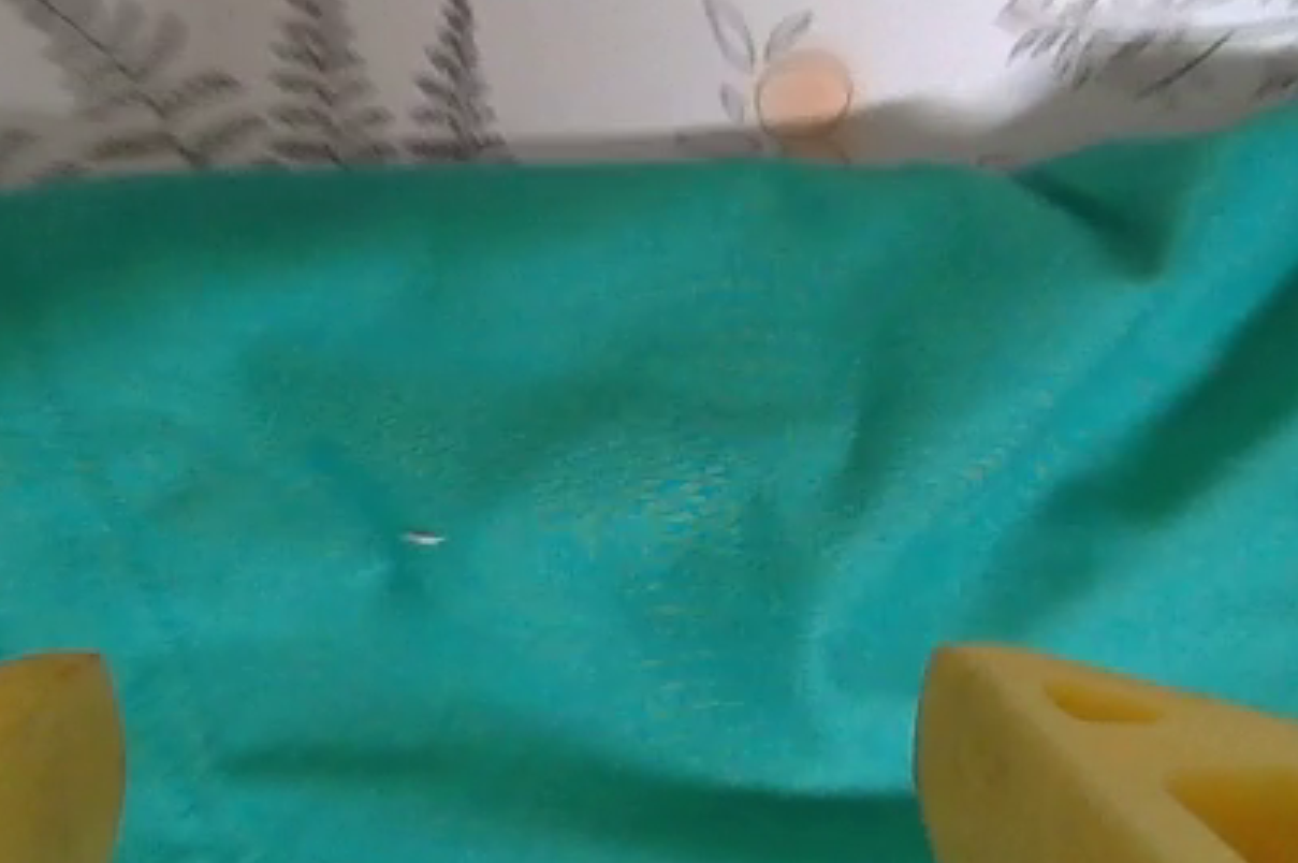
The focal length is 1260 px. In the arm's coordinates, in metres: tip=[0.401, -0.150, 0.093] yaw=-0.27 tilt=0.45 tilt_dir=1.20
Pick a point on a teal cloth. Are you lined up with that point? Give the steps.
Teal cloth: pixel (520, 529)
Going straight down, the gripper lands at: (495, 522)
Error right in the picture ≈ 0.002 m
Error up in the picture ≈ -0.001 m
Picture right, in the arm's axes = (cos(yaw), sin(yaw)) = (cos(-0.27), sin(-0.27)) = (0.964, -0.267)
Picture up, in the arm's axes = (-sin(yaw), cos(yaw)) = (0.267, 0.964)
Move = error right × picture right + error up × picture up = 0.002 × (0.964, -0.267) + (-0.001) × (0.267, 0.964) = (0.002, -0.001) m
Target = tip + move = (0.401, -0.150) + (0.002, -0.001) = (0.403, -0.151) m
Distance to move = √(0.002² + (-0.001)²) = 0.002 m
Lined up (within 0.02 m)? 0.002 < 0.02, so yes
